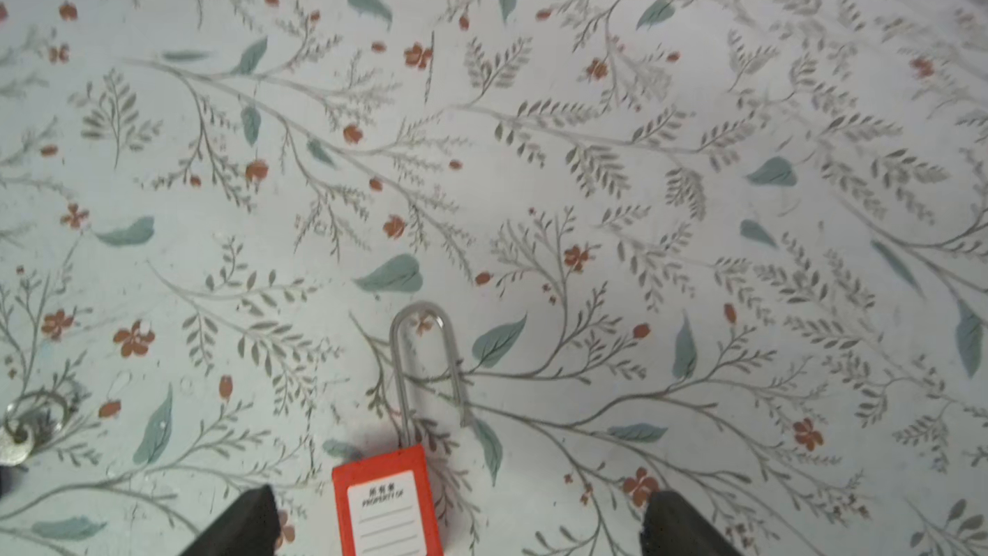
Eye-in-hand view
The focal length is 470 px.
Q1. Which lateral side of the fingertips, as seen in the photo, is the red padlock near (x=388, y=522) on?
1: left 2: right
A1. 1

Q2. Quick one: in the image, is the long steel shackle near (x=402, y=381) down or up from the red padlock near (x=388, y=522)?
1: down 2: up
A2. 2

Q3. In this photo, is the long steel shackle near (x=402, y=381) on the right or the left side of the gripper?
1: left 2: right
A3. 1

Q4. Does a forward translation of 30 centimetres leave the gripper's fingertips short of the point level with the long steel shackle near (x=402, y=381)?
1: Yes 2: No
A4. 2

